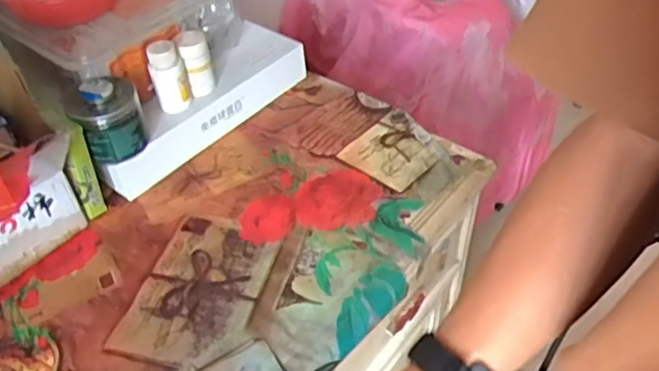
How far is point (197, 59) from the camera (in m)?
0.767
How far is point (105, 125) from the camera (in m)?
0.678
